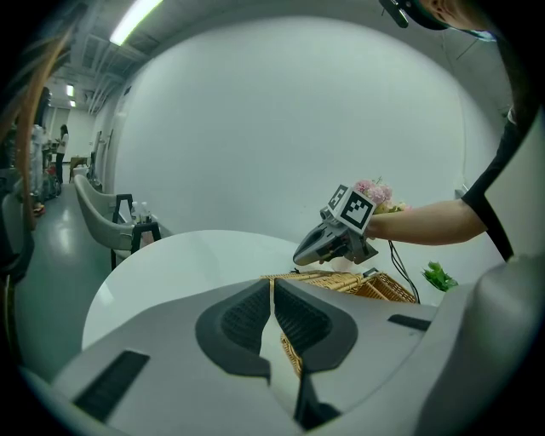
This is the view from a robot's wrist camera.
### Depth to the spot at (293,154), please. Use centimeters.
49.4 centimetres.

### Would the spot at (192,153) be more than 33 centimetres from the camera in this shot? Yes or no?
Yes.

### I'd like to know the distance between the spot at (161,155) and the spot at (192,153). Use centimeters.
34.8 centimetres.

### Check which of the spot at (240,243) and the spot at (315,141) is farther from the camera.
The spot at (315,141).

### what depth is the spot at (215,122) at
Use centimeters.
55.6 centimetres.

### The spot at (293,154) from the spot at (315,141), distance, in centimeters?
10.4 centimetres.

